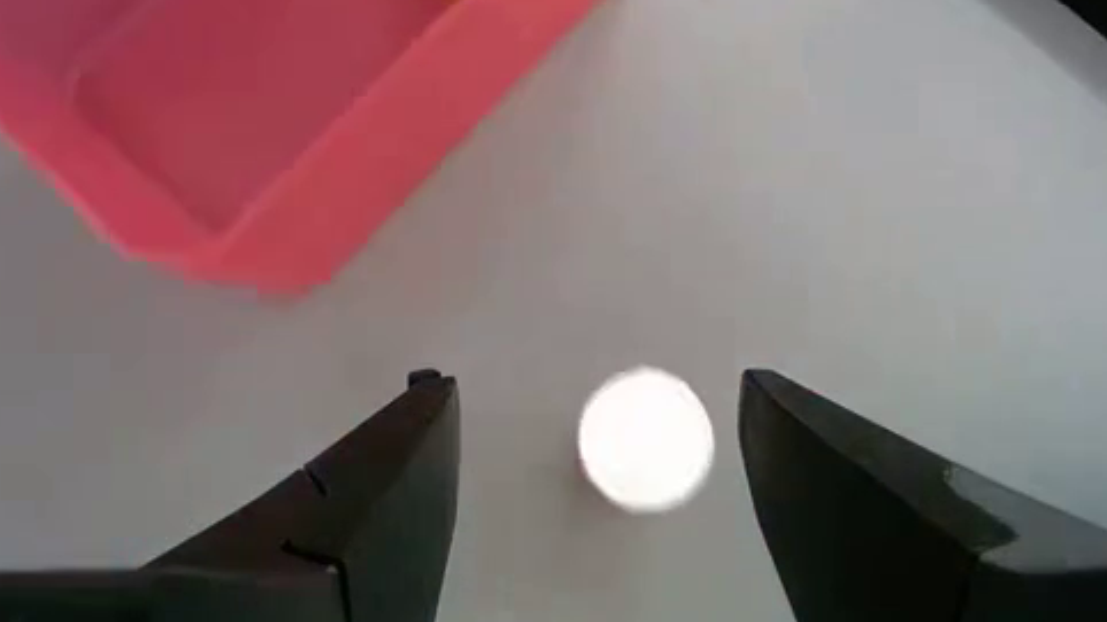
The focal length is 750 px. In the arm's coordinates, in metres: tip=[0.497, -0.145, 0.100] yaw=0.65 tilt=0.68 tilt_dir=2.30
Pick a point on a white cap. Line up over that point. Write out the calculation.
White cap: at (646, 439)
Spot straight below the gripper: (616, 439)
Gap right in the image ≈ 0.006 m
Gap up in the image ≈ -0.001 m
Image right, in the arm's axes = (cos(yaw), sin(yaw)) = (cos(0.65), sin(0.65)) = (0.796, 0.605)
Image up, in the arm's axes = (-sin(yaw), cos(yaw)) = (-0.605, 0.796)
Move = gap right × image right + gap up × image up = 0.006 × (0.796, 0.605) + (-0.001) × (-0.605, 0.796) = (0.005, 0.003) m
New position = tip + move = (0.497, -0.145) + (0.005, 0.003) = (0.502, -0.142) m
Distance to move = √(0.005² + 0.003²) = 0.006 m
Lined up already (within 0.02 m)? 0.006 < 0.02, so yes
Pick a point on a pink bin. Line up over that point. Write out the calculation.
Pink bin: at (253, 83)
Spot straight below the gripper: (616, 439)
Gap right in the image ≈ -0.107 m
Gap up in the image ≈ 0.113 m
Image right, in the arm's axes = (cos(yaw), sin(yaw)) = (cos(0.65), sin(0.65)) = (0.796, 0.605)
Image up, in the arm's axes = (-sin(yaw), cos(yaw)) = (-0.605, 0.796)
Move = gap right × image right + gap up × image up = -0.107 × (0.796, 0.605) + 0.113 × (-0.605, 0.796) = (-0.154, 0.025) m
New position = tip + move = (0.497, -0.145) + (-0.154, 0.025) = (0.343, -0.120) m
Distance to move = √((-0.154)² + 0.025²) = 0.156 m
Lined up already (within 0.02 m)? 0.156 ≥ 0.02, so no
